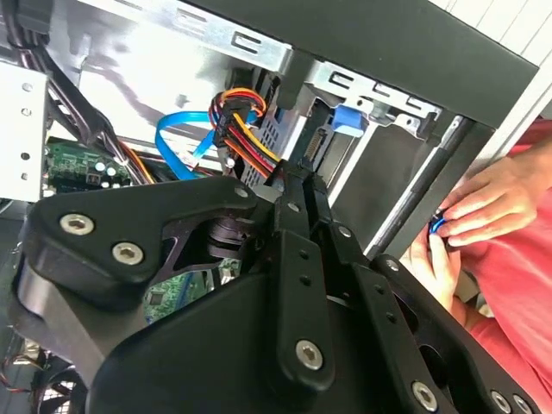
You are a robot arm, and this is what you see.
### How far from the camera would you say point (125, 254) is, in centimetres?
7.0 centimeters

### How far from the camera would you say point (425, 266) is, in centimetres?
48.5 centimeters

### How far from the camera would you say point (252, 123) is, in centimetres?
24.6 centimeters

